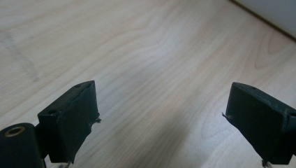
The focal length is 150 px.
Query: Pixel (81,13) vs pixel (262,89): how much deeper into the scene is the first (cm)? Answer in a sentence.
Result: I'd say 2.8 cm.
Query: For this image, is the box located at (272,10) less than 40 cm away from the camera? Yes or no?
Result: yes
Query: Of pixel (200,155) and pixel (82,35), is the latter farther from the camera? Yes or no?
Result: yes
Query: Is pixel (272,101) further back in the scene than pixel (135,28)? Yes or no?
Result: no
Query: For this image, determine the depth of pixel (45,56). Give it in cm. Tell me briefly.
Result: About 15.1 cm.
